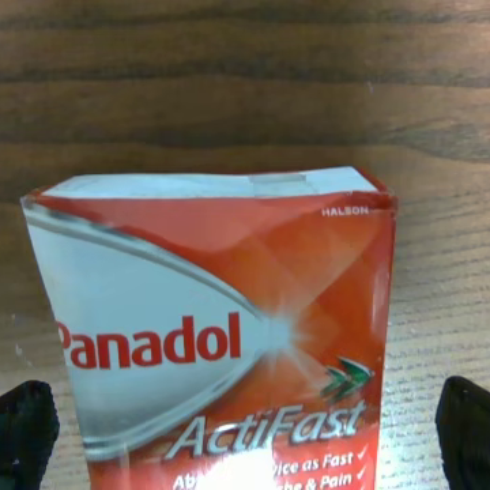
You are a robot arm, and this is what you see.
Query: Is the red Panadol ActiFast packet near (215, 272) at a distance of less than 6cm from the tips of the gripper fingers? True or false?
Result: True.
